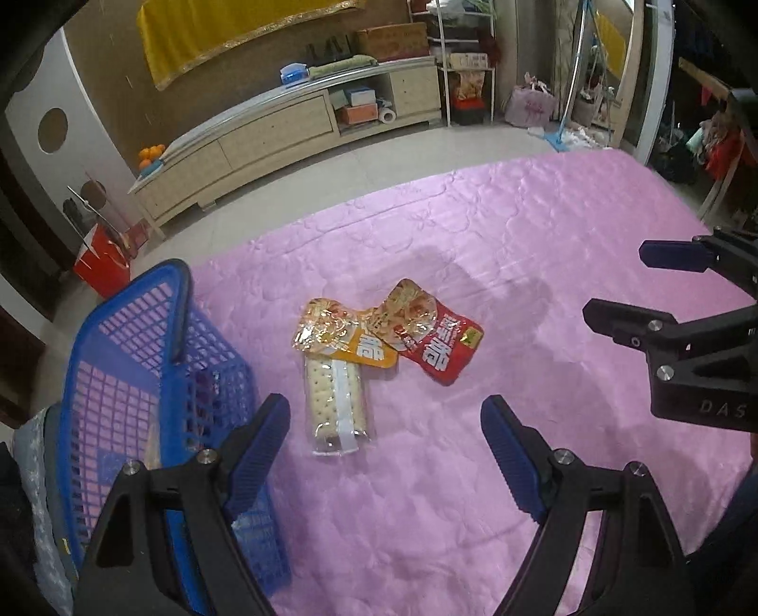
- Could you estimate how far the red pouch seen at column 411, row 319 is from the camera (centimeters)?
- 25.3 centimeters.
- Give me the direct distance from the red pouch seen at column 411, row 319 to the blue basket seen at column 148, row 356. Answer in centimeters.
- 26.6 centimeters.
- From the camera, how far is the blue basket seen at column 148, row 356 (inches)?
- 8.7 inches.
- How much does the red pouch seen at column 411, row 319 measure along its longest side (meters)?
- 0.090 meters.
